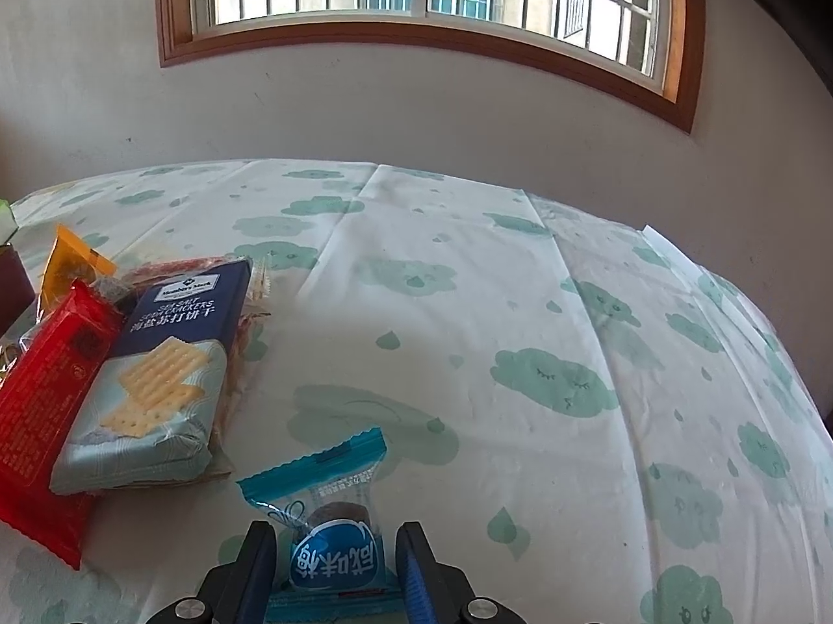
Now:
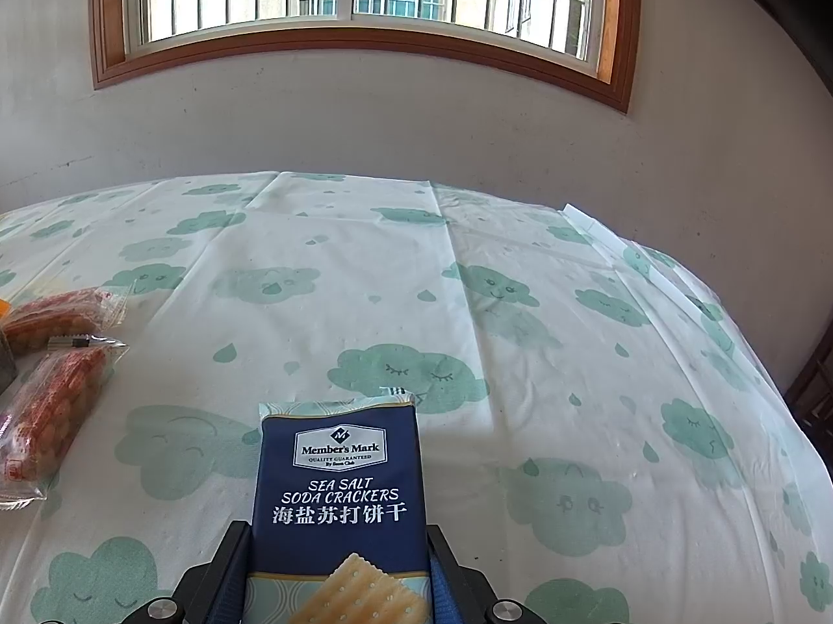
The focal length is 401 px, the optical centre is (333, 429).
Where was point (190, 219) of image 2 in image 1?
[303, 201]
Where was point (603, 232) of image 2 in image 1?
[679, 257]
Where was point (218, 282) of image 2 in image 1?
[359, 267]
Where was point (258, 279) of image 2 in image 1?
[398, 270]
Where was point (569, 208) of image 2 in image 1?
[648, 229]
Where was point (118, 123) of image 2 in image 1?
[186, 102]
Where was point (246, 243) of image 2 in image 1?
[374, 233]
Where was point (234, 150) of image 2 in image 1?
[306, 138]
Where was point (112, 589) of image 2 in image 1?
hidden
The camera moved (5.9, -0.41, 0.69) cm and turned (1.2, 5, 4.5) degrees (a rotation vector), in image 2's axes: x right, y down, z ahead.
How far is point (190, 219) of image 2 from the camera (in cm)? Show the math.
In image 1: (303, 201)
Lens distortion: too large to triangulate
Depth: about 31.0 cm
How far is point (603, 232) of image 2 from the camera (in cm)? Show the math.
In image 1: (679, 257)
Lens distortion: too large to triangulate
Depth: about 32.8 cm
